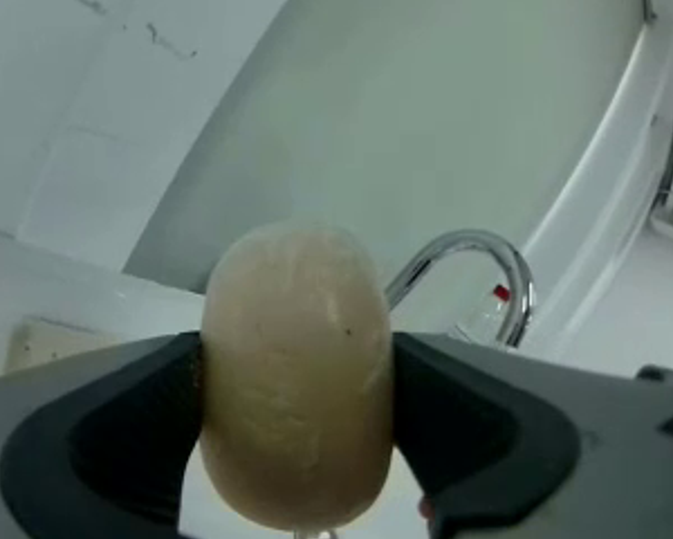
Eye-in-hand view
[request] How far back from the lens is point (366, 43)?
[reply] 42.5 cm
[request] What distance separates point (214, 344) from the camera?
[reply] 9.2 cm
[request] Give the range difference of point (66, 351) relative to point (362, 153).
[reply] -33.3 cm
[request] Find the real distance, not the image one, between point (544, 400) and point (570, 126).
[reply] 140.5 cm
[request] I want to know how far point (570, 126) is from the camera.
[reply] 106.4 cm
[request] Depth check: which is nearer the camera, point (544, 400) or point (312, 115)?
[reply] point (544, 400)
